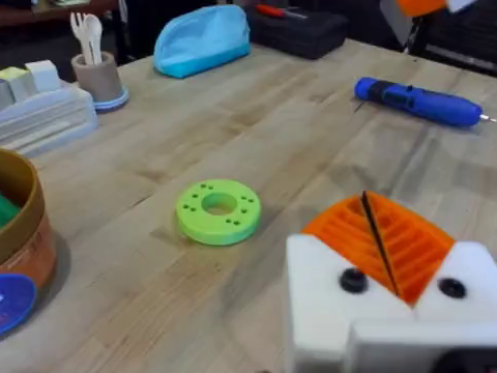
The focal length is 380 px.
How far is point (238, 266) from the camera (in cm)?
36.0
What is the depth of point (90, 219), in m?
0.393
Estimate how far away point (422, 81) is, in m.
0.763
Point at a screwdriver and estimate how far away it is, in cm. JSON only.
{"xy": [416, 102], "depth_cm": 61.5}
